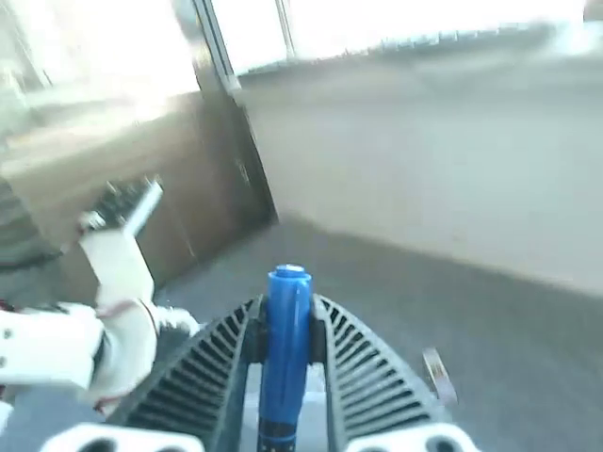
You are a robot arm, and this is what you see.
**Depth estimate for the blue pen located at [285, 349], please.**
12.3 cm.

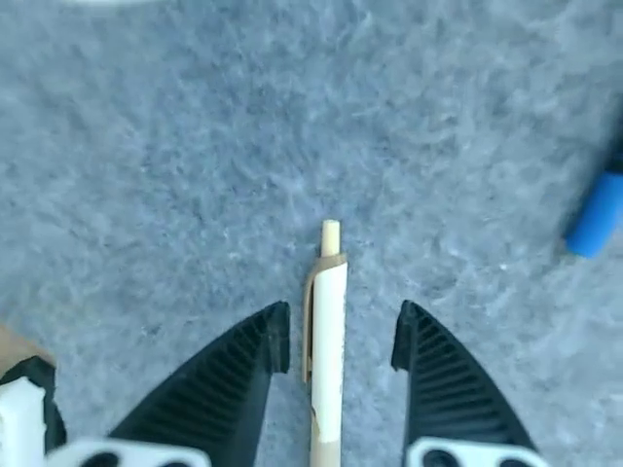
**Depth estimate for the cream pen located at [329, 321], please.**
13.7 cm.

